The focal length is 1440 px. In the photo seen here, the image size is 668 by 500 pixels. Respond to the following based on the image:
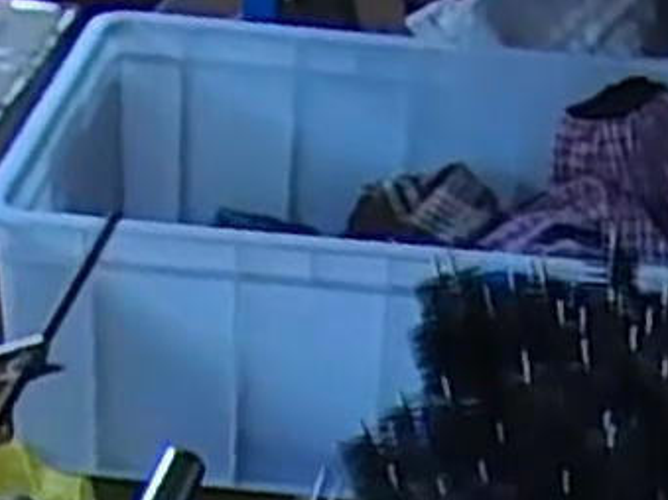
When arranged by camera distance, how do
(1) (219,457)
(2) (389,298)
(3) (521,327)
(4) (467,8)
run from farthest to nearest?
(4) (467,8), (1) (219,457), (2) (389,298), (3) (521,327)

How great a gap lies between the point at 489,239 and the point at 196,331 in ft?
1.16

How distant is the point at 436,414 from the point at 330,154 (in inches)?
26.05

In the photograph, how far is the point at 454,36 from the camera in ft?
4.27

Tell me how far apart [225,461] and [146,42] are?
15.94 inches

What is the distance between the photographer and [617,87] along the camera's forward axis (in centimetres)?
131.5

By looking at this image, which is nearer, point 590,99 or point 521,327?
point 521,327

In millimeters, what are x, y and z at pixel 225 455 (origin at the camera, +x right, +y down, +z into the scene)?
(-86, 163, 1141)

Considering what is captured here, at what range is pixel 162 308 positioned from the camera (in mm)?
1062

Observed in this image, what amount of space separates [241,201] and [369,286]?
15.79 inches

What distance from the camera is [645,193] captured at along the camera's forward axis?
135.7 cm

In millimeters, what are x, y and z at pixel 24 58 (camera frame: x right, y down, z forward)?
(-266, -165, 1238)

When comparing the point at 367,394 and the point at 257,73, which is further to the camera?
the point at 257,73

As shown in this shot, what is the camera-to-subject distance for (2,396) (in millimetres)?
542

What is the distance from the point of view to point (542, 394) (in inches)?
26.44

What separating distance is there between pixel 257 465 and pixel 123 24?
1.417 feet

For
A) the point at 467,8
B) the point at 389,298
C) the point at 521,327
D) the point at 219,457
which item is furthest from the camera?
the point at 467,8

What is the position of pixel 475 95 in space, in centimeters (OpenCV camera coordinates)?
(13.1, -14.3, 132.2)

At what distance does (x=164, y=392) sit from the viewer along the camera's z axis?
111.0 cm

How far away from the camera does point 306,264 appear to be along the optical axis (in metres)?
1.02

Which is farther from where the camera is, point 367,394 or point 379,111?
point 379,111

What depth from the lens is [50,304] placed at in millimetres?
1065

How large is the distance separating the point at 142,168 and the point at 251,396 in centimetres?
33.1
